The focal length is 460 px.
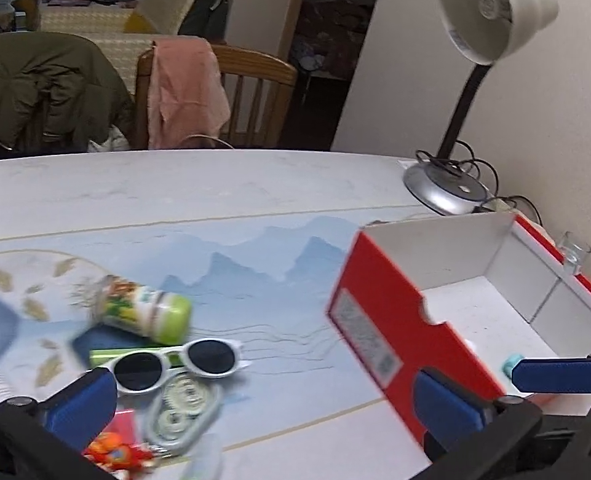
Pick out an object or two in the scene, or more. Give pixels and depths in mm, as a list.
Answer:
- white sunglasses [211,357]: 362 mm
- tape dispenser [182,409]: 326 mm
- green-lidded jar [144,310]: 361 mm

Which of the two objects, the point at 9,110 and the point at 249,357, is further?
the point at 9,110

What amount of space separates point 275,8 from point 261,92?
1.067 m

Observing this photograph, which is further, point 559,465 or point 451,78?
point 451,78

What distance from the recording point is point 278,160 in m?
0.733

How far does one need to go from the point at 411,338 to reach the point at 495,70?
2.556 feet

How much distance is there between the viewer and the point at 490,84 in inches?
36.14

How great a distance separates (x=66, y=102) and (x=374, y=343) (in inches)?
41.58

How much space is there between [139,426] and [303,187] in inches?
17.72

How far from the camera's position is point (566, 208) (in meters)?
0.801

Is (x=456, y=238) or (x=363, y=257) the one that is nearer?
(x=363, y=257)

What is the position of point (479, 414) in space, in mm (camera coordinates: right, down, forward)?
(45, 41, 98)

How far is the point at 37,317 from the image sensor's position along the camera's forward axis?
14.42 inches

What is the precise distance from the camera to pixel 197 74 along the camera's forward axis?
44.79 inches

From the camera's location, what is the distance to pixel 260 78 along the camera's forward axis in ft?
4.117

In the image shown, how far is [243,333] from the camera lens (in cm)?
42.3

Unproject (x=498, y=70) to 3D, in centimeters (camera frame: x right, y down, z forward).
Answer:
(44.6, -37.2, 89.1)

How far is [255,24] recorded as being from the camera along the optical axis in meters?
2.059
